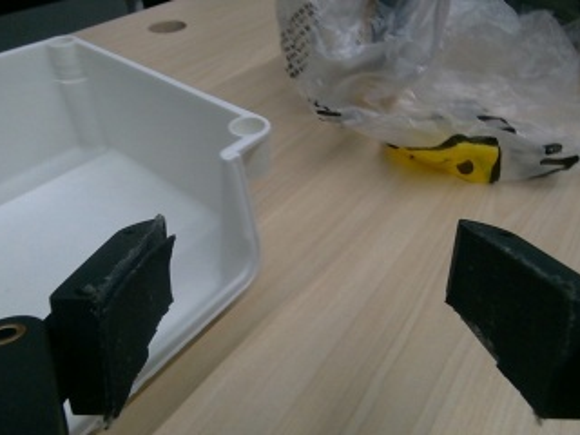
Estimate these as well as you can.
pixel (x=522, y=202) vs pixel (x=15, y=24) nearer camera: Pixel (x=522, y=202).
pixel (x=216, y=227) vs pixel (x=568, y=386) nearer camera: Pixel (x=568, y=386).
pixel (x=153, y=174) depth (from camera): 27.4 cm.
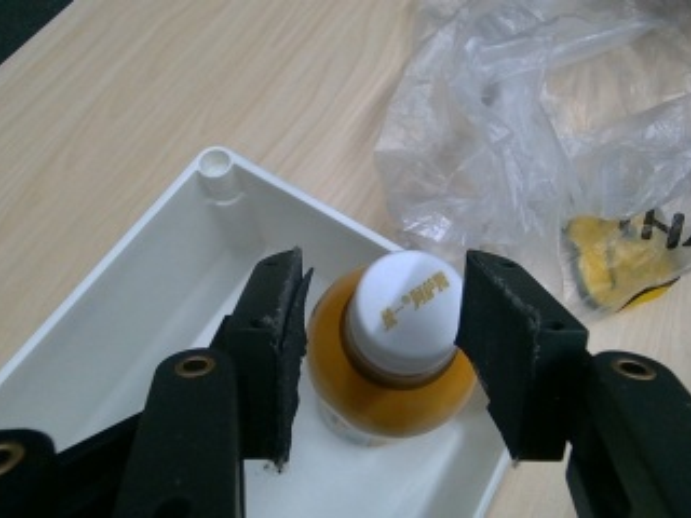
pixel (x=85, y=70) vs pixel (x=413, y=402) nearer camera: Pixel (x=413, y=402).
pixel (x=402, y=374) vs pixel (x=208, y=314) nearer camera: Pixel (x=402, y=374).
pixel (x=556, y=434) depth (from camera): 7.6 cm.
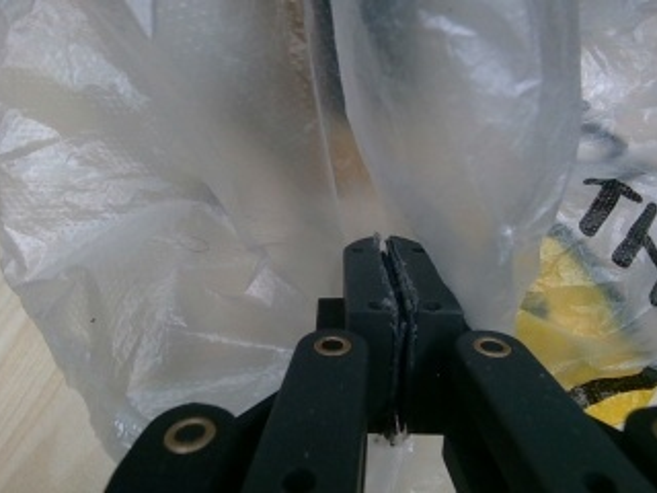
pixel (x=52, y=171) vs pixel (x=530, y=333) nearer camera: Pixel (x=530, y=333).
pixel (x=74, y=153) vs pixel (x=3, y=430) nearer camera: Pixel (x=3, y=430).
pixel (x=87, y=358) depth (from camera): 15.8 cm.
